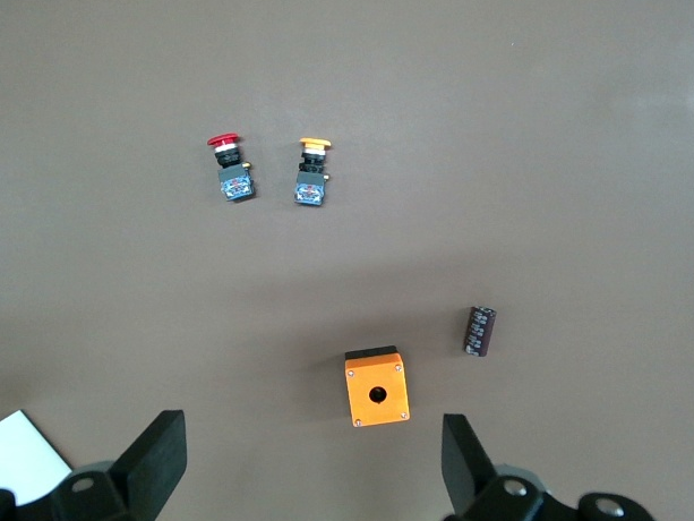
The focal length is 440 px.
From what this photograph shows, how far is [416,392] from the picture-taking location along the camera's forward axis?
1.994 ft

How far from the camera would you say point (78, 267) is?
22.54 inches

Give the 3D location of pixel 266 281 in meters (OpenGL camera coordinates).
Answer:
(-0.106, -0.028, -0.581)

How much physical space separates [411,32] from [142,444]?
551mm

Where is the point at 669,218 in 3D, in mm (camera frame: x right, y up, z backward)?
(431, 57, -580)

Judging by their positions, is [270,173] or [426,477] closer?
[270,173]

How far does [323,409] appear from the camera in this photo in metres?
0.608

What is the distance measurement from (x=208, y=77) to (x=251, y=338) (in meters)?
0.338

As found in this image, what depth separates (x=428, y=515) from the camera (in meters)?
0.635

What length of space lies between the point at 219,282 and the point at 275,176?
0.159 m

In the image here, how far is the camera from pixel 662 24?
0.545 m

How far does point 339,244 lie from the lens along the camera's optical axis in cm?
57.6

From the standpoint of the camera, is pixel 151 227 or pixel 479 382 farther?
pixel 479 382

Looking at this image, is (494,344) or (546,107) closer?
(546,107)

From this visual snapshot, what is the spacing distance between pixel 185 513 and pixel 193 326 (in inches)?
11.12

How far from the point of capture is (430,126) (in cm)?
55.6

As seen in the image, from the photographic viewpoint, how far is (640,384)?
2.011 feet

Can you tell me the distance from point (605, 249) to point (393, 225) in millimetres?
288

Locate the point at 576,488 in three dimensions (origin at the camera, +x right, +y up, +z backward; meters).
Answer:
(0.338, -0.335, -0.634)

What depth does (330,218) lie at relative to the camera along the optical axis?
1.872 ft

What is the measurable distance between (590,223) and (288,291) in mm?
412
